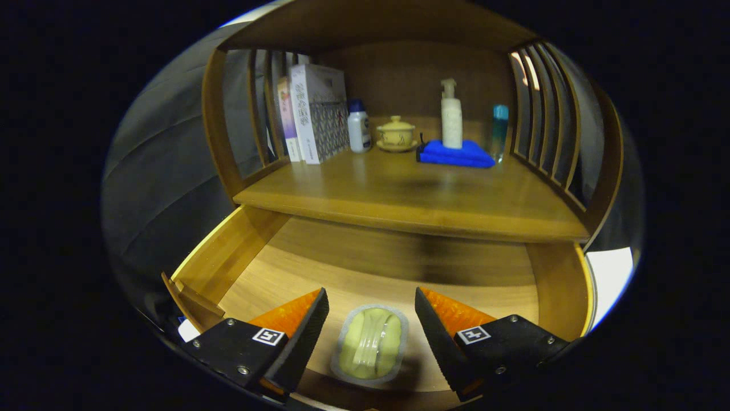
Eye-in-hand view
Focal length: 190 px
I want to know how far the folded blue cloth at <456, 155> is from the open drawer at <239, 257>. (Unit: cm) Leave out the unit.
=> 41.7
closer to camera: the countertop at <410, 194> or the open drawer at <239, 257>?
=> countertop
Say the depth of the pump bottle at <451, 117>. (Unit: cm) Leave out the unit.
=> 30.4
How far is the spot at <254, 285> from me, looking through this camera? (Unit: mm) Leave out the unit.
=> 223
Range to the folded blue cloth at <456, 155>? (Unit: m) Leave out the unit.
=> 0.286
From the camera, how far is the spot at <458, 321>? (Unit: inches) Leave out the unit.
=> 3.2
